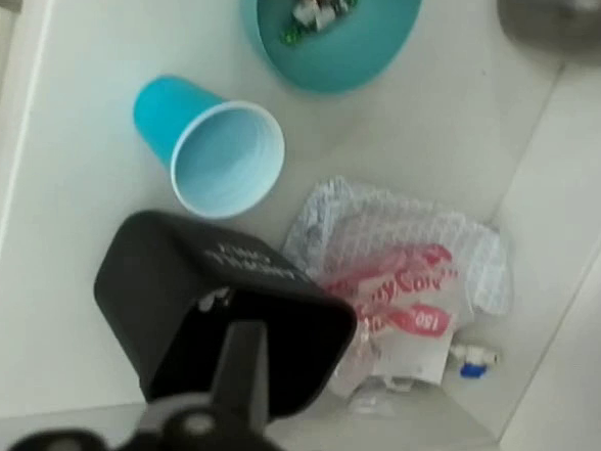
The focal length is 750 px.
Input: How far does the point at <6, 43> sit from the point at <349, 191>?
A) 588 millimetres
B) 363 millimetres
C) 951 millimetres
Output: B
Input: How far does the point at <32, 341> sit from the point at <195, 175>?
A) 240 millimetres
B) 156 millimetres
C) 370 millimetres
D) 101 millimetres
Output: A
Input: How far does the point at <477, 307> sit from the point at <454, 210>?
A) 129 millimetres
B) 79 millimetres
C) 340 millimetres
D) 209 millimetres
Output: A
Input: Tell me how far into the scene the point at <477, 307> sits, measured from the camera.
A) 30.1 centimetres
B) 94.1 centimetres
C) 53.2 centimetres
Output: B
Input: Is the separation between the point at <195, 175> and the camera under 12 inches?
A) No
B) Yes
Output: A
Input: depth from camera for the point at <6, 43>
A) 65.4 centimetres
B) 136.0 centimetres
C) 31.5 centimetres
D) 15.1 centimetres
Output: A
